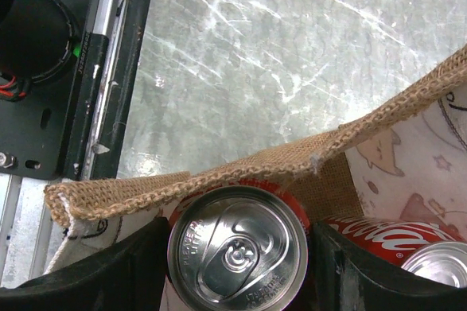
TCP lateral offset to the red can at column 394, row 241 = Right by 6.0 cm.
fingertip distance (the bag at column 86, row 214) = 7.9 cm.
